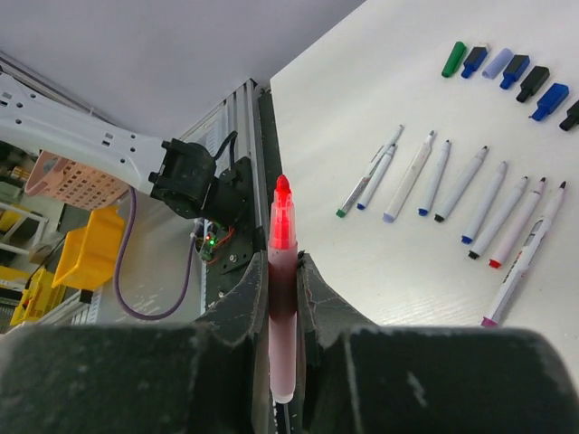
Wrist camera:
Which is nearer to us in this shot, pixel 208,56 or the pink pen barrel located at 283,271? The pink pen barrel located at 283,271
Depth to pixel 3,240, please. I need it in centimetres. 419.3 centimetres
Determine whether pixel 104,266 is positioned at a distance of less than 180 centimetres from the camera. Yes
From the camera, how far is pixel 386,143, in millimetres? 413 millimetres
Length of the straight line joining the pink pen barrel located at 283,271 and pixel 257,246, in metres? 0.362 metres
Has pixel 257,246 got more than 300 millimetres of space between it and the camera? Yes
